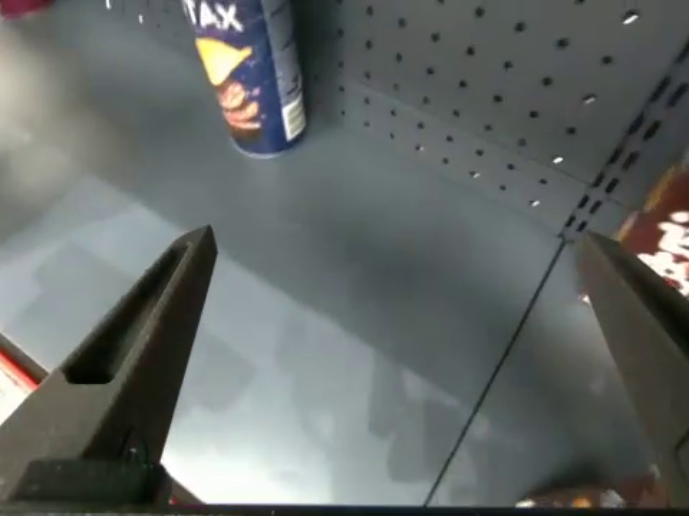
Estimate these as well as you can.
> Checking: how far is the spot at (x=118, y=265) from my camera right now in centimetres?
35.8
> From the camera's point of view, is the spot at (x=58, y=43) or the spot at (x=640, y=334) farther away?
spot at (x=58, y=43)
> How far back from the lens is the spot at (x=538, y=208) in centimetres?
35.2
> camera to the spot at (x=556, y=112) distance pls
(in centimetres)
28.2
